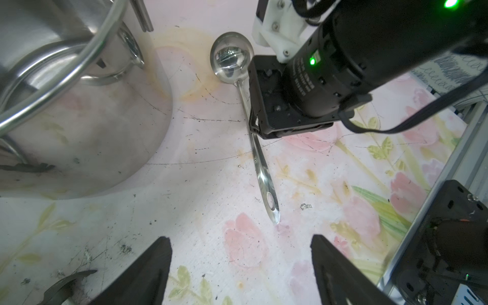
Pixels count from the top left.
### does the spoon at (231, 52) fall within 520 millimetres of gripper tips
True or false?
True

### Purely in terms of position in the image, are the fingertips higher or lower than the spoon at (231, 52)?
Lower

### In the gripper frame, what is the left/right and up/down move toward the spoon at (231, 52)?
Left 16 millimetres and up 93 millimetres

